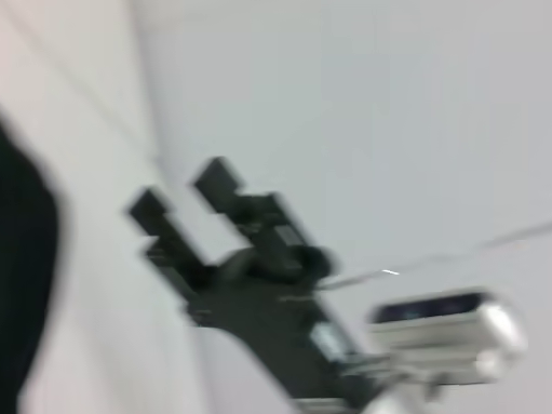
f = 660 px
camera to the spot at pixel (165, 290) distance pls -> About 595 mm
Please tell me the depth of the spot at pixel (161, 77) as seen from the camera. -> About 725 mm
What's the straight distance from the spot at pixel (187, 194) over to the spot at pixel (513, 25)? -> About 367 mm
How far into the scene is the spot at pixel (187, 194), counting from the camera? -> About 696 mm
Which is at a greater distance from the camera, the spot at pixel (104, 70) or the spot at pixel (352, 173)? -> The spot at pixel (352, 173)
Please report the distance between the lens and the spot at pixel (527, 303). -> About 626 mm
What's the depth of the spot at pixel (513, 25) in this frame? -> About 671 mm
